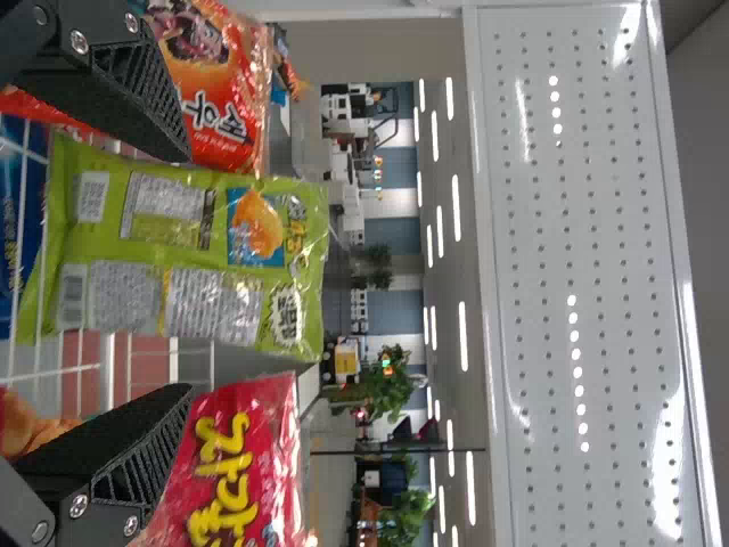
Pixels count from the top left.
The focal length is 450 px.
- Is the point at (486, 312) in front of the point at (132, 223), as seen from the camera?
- no
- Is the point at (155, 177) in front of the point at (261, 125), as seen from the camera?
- yes
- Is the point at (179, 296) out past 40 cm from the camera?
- no
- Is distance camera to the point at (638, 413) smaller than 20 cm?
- no
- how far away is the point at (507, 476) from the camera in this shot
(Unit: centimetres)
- The point at (507, 476) sits 38 cm from the camera.
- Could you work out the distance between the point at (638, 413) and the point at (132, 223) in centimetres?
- The estimated distance from the point at (132, 223) to the point at (638, 413) is 44 cm.
